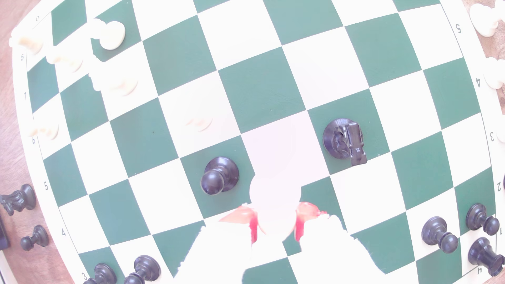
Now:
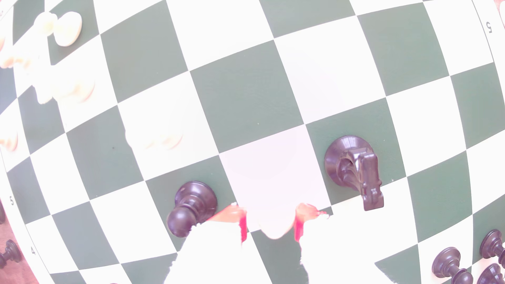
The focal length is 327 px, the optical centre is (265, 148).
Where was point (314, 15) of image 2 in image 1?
[312, 27]
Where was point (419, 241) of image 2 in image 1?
[407, 208]
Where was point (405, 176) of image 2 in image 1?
[389, 151]
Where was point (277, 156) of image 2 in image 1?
[285, 135]
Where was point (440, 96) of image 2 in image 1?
[415, 87]
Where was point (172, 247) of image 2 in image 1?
[200, 215]
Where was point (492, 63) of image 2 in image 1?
[462, 58]
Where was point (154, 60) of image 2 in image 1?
[189, 63]
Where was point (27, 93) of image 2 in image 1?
[71, 88]
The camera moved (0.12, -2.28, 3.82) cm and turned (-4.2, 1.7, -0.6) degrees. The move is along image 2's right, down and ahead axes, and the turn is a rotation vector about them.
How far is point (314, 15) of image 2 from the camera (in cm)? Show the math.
Same point in image 1: (312, 27)
Lens distortion: too large to triangulate
Depth by eye ≈ 12.5 cm
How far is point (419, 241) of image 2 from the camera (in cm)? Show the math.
Same point in image 1: (407, 208)
Lens distortion: too large to triangulate
Depth by eye ≈ 14.0 cm
